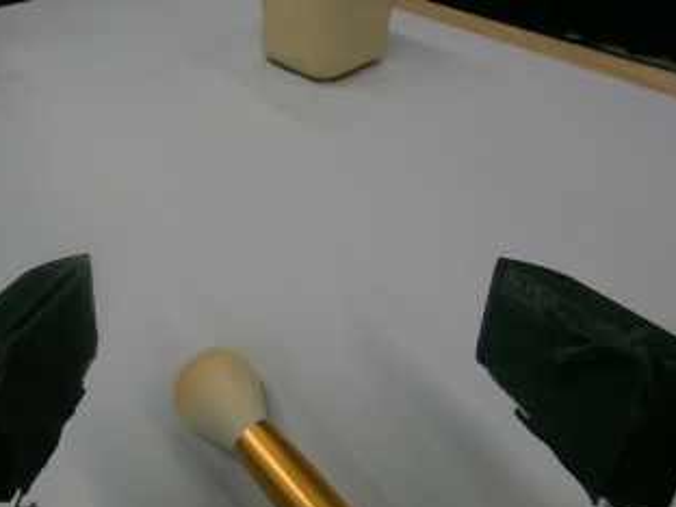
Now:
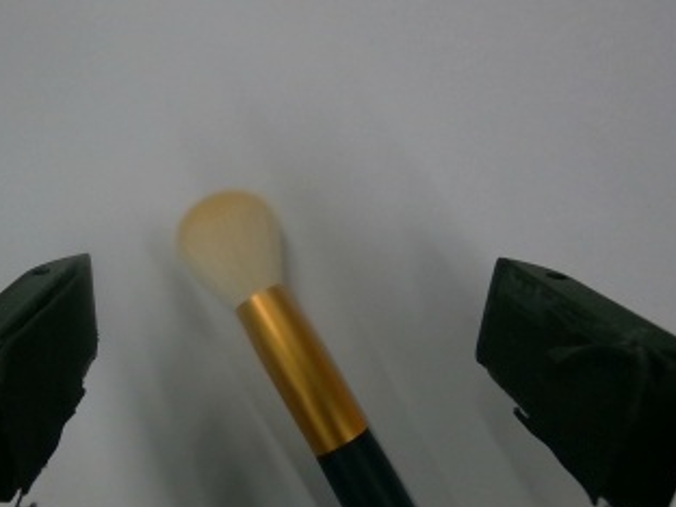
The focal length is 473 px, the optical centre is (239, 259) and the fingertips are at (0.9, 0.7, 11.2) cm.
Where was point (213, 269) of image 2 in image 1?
[207, 415]
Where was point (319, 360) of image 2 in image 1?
[312, 476]
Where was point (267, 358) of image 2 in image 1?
[266, 485]
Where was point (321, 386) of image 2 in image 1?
[319, 501]
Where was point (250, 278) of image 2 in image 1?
[240, 416]
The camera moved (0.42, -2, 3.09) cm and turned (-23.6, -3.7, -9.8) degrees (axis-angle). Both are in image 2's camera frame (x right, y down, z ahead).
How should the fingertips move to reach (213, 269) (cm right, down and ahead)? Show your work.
Same point in image 1: (207, 415)
Lens distortion: small
Without the rotation = (207, 415) rotated by (23.6, 3.7, 9.8) degrees = (230, 211)
Shift in y = 211 - 269 = -58 px
Pixels from centre = 211 - 259 = -48 px
Depth = (focal length * move down - pixels from centre * move ahead) / shift = (473 * (-2) - (-48) * 3.09) / (-58) = (-946 - (-148.32)) / (-58) = -797.68 / (-58) = 13.8 cm
Right of the camera = (x - centre x) * depth / focal length = (213 - 239) * 13.8 / 473 = -0.8 cm
Down from the camera = (y - centre y) * depth / focal length = (269 - 259) * 13.8 / 473 = 0.3 cm
Offset = (right, down, depth) - fingertips = (-0.8, 0.3, 13.8) - (0.9, 0.7, 11.2) = (-1.7, -0.4, 2.6) cm
Between the fingers? no
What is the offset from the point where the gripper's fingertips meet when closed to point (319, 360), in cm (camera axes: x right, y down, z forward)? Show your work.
Same point in image 1: (312, 476)
Lens distortion: small
Without the rotation = (312, 476) rotated by (23.6, 3.7, 9.8) degrees = (316, 280)
Shift in y = 280 - 360 = -80 px
Pixels from centre = 280 - 259 = 21 px
Depth = (focal length * move down - pixels from centre * move ahead) / shift = (473 * (-2) - 21 * 3.09) / (-80) = (-946 - 64.89) / (-80) = -1010.89 / (-80) = 12.6 cm
Right of the camera = (x - centre x) * depth / focal length = (319 - 239) * 12.6 / 473 = 2.1 cm
Down from the camera = (y - centre y) * depth / focal length = (360 - 259) * 12.6 / 473 = 2.7 cm
Offset = (right, down, depth) - fingertips = (2.1, 2.7, 12.6) - (0.9, 0.7, 11.2) = (1.2, 2.0, 1.4) cm
Between the fingers? no
